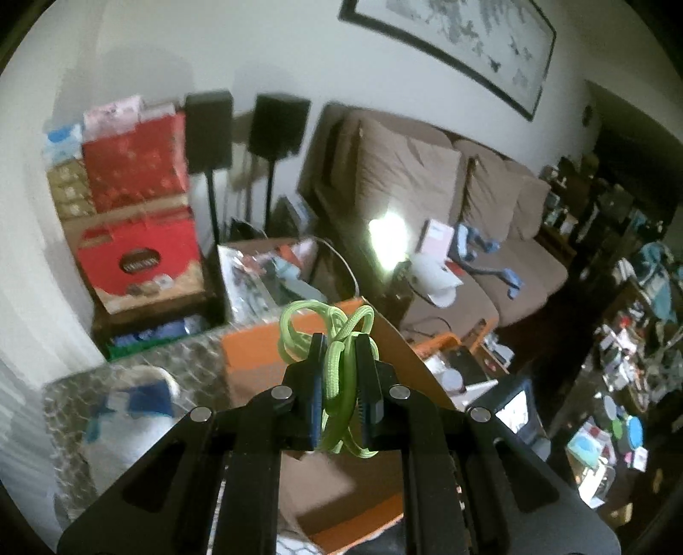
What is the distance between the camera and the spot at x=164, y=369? 13.1 in
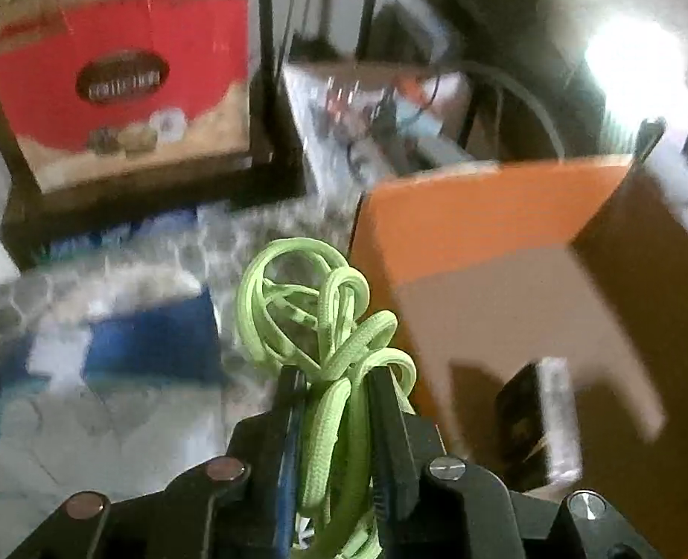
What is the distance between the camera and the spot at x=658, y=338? 12.3 in
